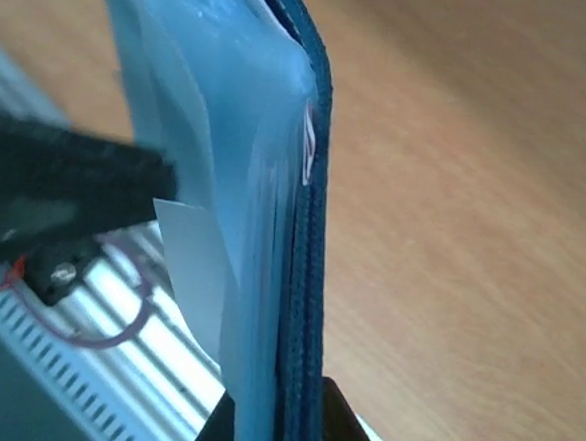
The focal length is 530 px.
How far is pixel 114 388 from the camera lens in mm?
405

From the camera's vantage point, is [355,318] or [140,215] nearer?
[140,215]

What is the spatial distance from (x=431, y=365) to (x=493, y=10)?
0.776 ft

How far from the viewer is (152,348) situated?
39.7 centimetres

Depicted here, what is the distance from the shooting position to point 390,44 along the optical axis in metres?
0.355

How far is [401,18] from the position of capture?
13.87 inches

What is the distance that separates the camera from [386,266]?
36.0 cm

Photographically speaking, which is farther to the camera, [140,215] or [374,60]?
[374,60]

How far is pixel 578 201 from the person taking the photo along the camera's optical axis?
13.11 inches

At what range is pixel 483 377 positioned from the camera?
0.349 meters

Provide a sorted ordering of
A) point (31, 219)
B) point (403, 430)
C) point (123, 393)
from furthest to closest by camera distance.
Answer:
1. point (123, 393)
2. point (403, 430)
3. point (31, 219)

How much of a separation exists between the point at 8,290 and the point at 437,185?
0.346 meters

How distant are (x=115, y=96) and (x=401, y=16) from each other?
0.719ft

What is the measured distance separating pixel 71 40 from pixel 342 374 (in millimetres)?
329

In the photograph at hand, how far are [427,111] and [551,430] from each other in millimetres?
222

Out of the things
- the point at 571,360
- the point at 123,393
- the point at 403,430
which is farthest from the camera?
the point at 123,393

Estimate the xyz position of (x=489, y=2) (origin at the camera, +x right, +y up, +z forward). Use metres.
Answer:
(0.127, 0.141, 0.340)

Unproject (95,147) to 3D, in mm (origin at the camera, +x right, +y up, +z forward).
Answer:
(-28, 10, 75)

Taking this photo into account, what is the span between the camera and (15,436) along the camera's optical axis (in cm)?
42.8

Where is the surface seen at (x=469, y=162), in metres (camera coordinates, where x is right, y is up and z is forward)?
(0.115, 0.038, 0.346)

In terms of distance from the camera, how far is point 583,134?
0.331 metres

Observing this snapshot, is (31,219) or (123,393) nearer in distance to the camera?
(31,219)

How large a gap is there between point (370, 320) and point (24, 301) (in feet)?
0.911
